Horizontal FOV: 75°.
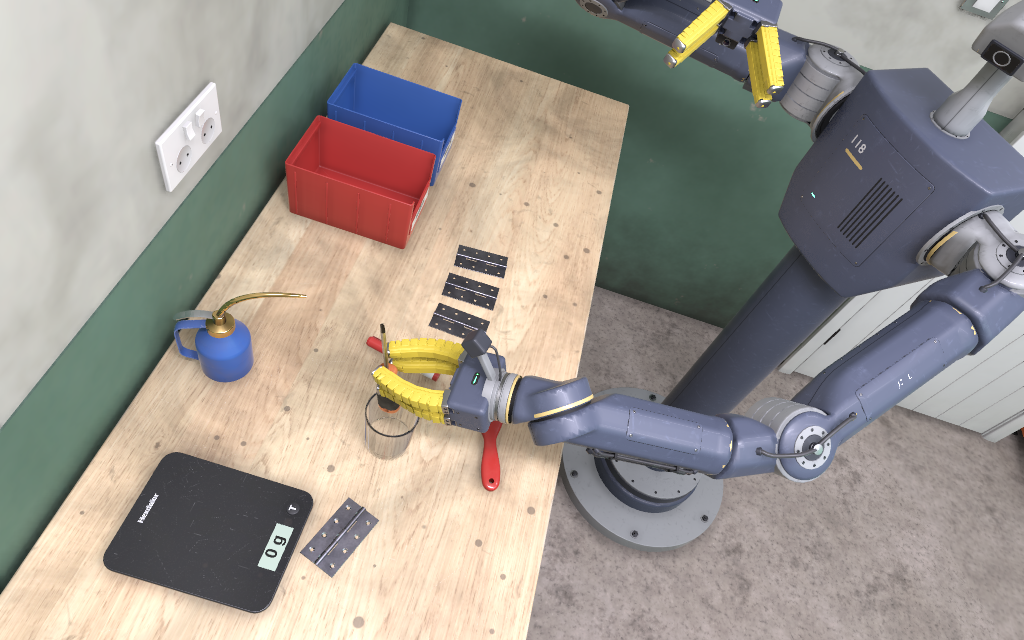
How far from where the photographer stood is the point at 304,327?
1136mm

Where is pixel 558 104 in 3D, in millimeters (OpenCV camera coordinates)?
(116, -537, 1677)

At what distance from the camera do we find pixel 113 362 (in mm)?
927

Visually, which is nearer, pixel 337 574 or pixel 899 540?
pixel 337 574

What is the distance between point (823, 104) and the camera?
4.030 ft

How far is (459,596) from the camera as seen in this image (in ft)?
3.088

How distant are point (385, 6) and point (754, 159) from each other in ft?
3.728

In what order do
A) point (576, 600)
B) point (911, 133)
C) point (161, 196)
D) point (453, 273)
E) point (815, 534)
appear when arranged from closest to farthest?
1. point (161, 196)
2. point (911, 133)
3. point (453, 273)
4. point (576, 600)
5. point (815, 534)

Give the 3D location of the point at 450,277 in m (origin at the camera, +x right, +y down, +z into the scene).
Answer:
(-0.116, -0.080, 1.270)

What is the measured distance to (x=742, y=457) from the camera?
873 mm

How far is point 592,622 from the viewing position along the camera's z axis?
6.065ft

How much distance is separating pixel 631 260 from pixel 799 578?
1.167 metres

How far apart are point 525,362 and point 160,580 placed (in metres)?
0.636

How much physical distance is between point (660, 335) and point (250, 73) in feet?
5.917

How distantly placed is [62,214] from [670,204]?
1814 millimetres

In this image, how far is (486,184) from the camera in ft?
4.743

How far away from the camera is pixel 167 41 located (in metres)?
0.813

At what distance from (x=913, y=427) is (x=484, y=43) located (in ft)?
6.845

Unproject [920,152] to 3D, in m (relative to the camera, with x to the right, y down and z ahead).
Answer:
(0.636, -0.261, 1.047)

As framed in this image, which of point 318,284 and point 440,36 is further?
point 440,36

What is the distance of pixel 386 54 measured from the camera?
1633 mm

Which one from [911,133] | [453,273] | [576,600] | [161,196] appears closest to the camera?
[161,196]

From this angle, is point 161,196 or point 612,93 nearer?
point 161,196
